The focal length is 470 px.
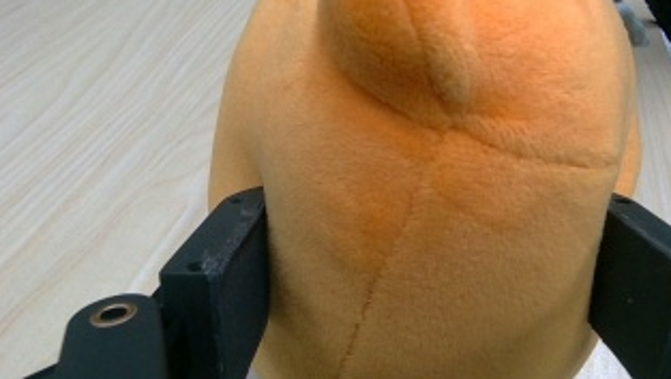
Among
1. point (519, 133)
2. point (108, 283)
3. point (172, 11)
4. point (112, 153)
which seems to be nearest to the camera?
point (519, 133)

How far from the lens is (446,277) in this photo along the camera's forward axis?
0.229 ft

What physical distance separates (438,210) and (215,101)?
23.2 centimetres

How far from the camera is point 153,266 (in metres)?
0.198

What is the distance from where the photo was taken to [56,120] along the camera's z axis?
0.919 ft

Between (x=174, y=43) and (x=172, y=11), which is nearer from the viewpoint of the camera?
(x=174, y=43)

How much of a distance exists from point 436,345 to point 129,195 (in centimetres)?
19.4

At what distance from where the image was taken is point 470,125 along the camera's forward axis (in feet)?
0.214

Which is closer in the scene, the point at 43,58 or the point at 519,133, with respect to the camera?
the point at 519,133

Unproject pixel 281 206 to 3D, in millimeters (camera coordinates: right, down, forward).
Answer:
(-9, 3, 80)

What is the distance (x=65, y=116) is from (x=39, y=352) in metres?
0.153

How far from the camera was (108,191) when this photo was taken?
0.765ft

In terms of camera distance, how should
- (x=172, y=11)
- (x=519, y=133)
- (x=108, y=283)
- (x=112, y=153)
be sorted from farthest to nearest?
(x=172, y=11)
(x=112, y=153)
(x=108, y=283)
(x=519, y=133)

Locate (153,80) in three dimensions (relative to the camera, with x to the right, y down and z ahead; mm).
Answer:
(-112, -68, 300)

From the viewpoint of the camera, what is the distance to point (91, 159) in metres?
0.252

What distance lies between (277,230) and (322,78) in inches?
1.08

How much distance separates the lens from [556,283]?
0.072m

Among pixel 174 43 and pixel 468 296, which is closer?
pixel 468 296

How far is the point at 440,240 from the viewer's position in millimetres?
68

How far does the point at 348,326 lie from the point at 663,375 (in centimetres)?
4.9

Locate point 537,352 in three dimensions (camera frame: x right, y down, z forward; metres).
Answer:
(0.035, 0.028, 0.077)

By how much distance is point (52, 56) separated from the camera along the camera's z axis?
1.101ft
